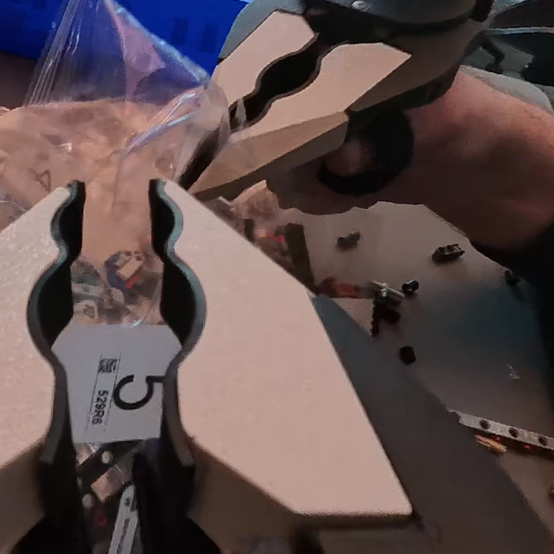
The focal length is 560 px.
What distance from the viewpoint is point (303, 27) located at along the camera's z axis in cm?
24.0

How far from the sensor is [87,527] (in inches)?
9.40

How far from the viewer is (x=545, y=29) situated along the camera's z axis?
514mm

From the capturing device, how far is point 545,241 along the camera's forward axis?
0.363 m

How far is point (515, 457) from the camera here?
364 millimetres

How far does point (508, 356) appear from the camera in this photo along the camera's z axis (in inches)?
16.26

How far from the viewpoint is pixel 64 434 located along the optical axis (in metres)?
0.069

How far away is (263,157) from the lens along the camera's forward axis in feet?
0.671
